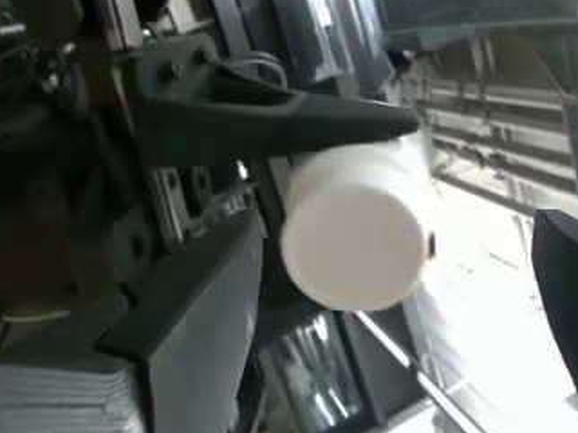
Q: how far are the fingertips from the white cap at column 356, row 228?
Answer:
0.028 m.
